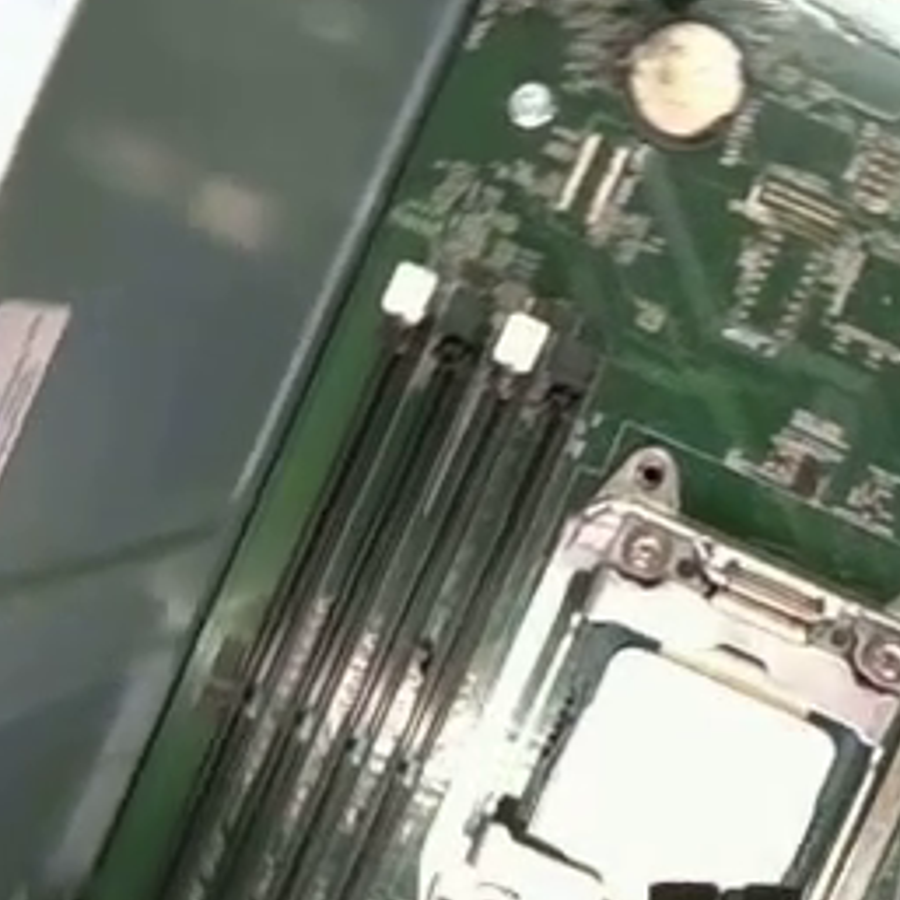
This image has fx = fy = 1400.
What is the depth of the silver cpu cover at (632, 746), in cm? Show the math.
Physical span ≈ 7.4 cm
Edges: (495, 689), (880, 850)
Span in the image = √((880 - 495)² + (850 - 689)²) = 417 px
Distance from the camera = focal length × physical span / span in the image = 1400 × 7.4 / 417 = 24.8 cm
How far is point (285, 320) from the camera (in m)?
0.23
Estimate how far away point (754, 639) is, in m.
0.24
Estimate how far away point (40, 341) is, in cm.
14.6
